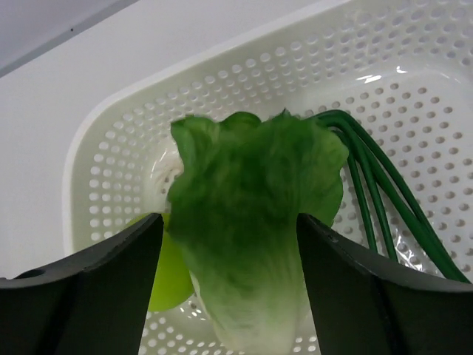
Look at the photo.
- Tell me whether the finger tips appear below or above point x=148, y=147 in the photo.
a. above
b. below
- b. below
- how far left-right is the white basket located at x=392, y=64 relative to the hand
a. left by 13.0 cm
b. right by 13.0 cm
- b. right by 13.0 cm
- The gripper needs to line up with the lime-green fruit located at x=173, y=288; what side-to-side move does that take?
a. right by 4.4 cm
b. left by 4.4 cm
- b. left by 4.4 cm
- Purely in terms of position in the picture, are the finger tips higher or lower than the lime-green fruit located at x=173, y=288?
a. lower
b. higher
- b. higher
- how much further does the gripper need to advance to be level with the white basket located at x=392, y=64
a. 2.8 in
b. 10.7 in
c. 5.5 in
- c. 5.5 in
